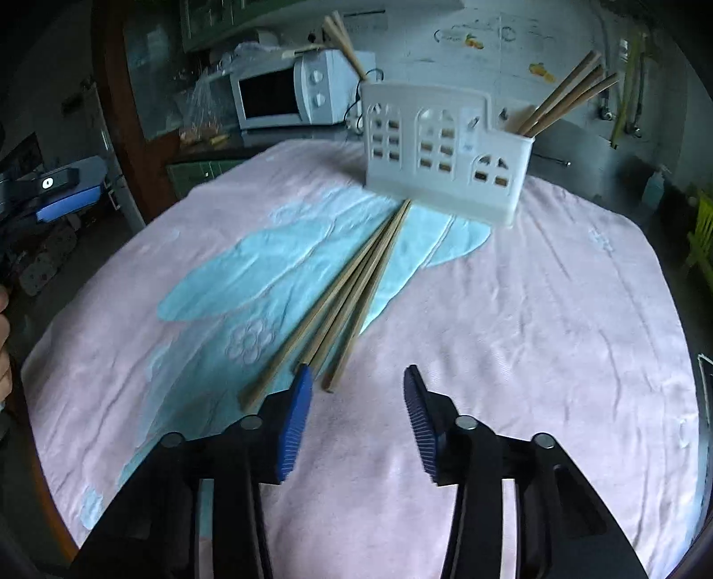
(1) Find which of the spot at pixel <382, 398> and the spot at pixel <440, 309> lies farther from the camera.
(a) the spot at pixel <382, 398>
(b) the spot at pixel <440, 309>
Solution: (b)
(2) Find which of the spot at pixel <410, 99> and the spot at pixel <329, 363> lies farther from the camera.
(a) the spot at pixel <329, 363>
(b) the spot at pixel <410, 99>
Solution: (b)
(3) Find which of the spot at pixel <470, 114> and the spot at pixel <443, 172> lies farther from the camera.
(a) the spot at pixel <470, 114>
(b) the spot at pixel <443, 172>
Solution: (b)
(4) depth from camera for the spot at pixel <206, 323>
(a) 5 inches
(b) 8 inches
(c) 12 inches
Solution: (b)
